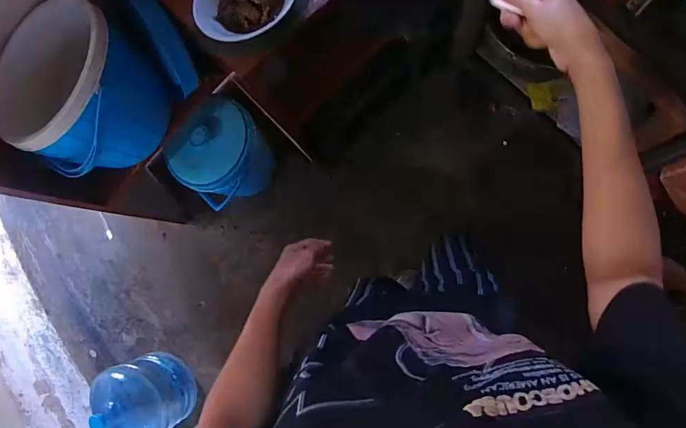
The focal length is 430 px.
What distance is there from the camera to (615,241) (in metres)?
0.333

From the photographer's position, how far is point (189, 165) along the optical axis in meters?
1.111

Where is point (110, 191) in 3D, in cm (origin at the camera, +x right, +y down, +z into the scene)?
(-57.9, -4.9, 96.2)

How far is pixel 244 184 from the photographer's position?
1.192 metres

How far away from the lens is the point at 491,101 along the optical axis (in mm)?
1223

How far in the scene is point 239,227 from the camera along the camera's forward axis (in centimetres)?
146.4

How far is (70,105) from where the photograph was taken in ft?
1.990

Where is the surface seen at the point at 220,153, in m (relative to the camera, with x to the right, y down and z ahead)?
(-0.325, -0.158, 1.101)

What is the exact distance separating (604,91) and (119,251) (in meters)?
1.631

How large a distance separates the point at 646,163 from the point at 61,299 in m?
1.953

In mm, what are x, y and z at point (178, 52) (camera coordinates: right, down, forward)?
(-332, -316, 774)

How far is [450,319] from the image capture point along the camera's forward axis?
41.8cm

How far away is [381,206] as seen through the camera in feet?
4.354

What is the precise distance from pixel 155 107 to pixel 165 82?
66 millimetres

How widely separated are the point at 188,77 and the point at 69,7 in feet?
0.972

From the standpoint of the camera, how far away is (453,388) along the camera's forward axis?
0.260m
